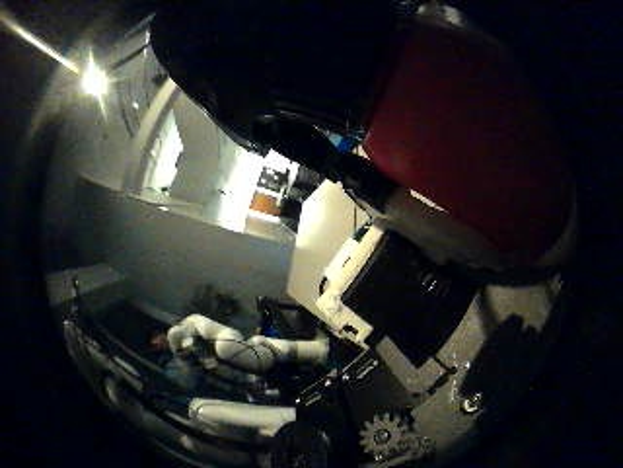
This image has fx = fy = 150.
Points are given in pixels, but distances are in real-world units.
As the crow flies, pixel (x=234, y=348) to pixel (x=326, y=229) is 0.70 metres.
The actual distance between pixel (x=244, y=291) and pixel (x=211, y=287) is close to 0.53 metres.
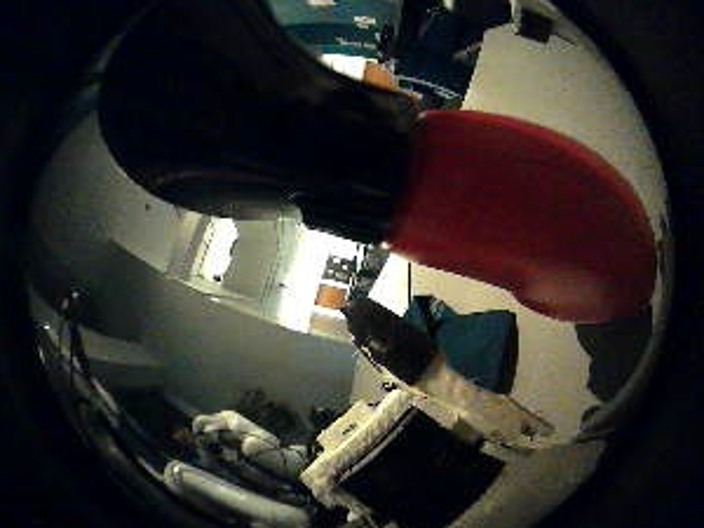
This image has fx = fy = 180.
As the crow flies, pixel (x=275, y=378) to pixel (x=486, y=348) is 2.44 metres.
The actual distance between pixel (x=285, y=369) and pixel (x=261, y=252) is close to 2.68 metres.
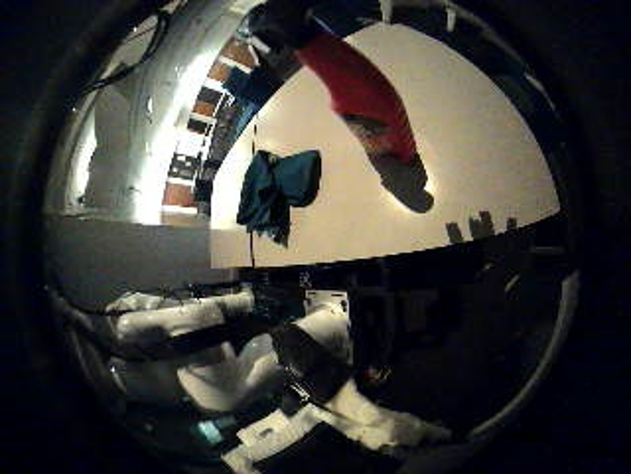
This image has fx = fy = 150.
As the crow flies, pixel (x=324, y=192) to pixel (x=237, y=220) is 0.33 metres.
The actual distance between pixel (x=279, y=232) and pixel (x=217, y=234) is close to 0.80 metres.
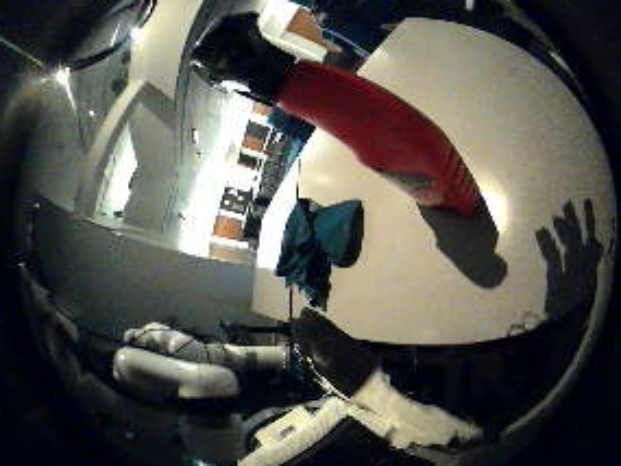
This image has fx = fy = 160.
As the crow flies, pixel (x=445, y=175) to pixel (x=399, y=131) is 0.05 metres.
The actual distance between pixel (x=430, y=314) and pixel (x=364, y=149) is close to 0.21 metres.
